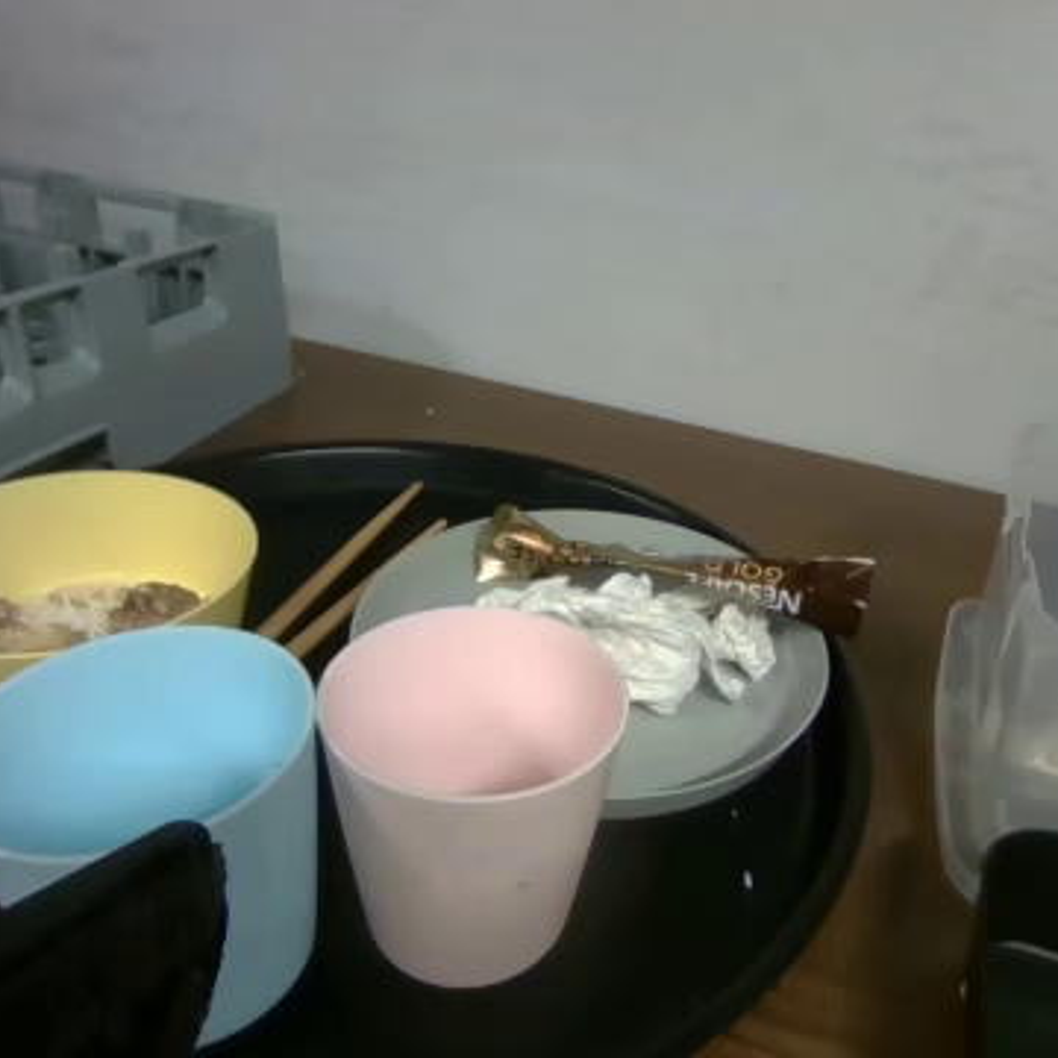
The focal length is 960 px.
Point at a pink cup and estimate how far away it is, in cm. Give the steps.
Pixel: (468, 700)
Edge pixels: (451, 609), (527, 968)
Size in the image = √((527 − 451)² + (968 − 609)²) = 367 px
True size ≈ 10.0 cm
Depth = focal length × true size ÷ size in the image = 960 × 10.0 ÷ 367 = 26.2 cm
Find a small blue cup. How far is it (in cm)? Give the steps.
Pixel: (148, 733)
Edge pixels: (9, 683), (312, 896)
Size in the image = √((312 − 9)² + (896 − 683)²) = 370 px
True size ≈ 8.7 cm
Depth = focal length × true size ÷ size in the image = 960 × 8.7 ÷ 370 = 22.6 cm
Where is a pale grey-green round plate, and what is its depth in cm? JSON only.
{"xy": [692, 753], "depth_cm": 35.4}
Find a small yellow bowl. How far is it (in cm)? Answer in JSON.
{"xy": [83, 527], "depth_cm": 37.3}
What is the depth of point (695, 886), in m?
0.303
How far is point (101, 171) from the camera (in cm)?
65.5
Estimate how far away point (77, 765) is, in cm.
23.2
